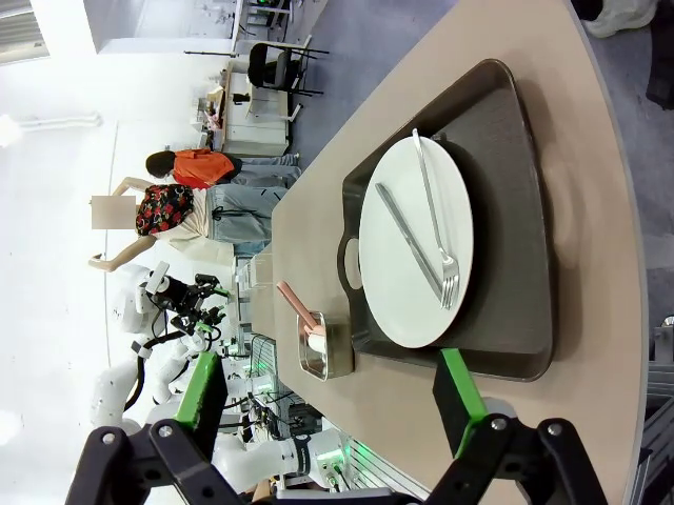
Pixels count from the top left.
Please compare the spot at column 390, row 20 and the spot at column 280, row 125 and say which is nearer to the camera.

The spot at column 390, row 20

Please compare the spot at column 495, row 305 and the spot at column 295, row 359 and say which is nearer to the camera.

The spot at column 495, row 305

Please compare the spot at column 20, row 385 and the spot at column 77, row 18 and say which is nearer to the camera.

The spot at column 77, row 18

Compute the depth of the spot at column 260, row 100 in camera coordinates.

~4.16 m

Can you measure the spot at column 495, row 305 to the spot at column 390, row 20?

~2.33 m

